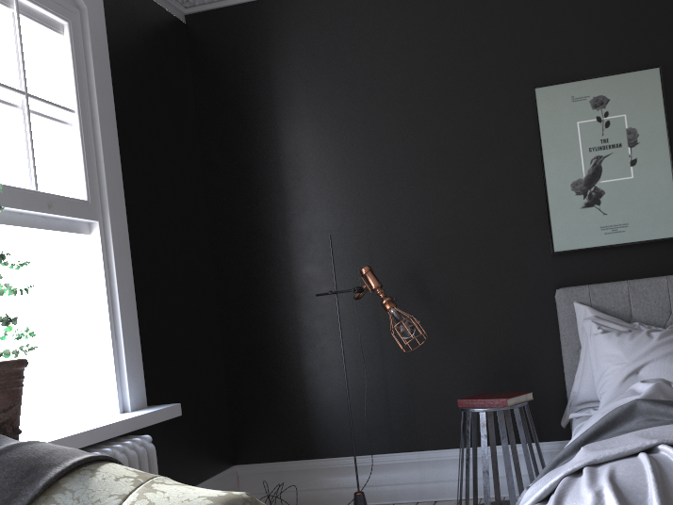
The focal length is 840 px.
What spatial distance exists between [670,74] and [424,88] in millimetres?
1543

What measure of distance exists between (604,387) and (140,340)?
8.57 ft

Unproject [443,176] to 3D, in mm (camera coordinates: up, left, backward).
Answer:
(499, -706, -5523)

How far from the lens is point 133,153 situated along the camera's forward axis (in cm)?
503

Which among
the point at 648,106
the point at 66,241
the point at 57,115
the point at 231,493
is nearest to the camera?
the point at 231,493

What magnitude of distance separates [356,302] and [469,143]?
1.29m

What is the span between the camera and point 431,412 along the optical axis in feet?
17.9

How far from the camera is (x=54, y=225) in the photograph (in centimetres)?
404

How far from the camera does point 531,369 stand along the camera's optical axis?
531 cm

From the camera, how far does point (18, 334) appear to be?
3319 mm

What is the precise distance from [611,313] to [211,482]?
2.76 metres

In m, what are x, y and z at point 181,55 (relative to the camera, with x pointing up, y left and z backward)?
(1.36, 1.07, -5.91)

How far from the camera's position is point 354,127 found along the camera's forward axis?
5.69m

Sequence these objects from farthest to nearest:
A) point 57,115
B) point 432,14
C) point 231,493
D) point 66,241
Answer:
point 432,14
point 66,241
point 57,115
point 231,493

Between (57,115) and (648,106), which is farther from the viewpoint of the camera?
(648,106)

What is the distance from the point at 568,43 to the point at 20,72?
3290 millimetres

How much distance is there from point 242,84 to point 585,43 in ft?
7.60

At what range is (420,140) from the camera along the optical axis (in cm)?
557

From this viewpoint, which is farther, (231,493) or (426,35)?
(426,35)

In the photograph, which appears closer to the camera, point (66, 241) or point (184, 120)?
point (66, 241)

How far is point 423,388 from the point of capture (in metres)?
5.49

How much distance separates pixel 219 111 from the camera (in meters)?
5.96

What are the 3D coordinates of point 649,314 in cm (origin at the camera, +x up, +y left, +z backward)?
(-37, -190, -497)
